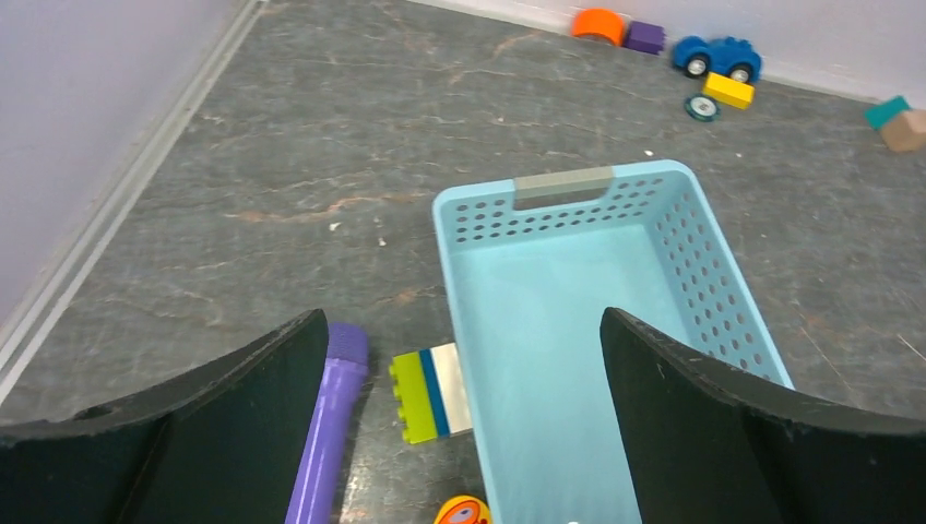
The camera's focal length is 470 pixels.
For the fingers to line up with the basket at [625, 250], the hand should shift 145mm to the right.
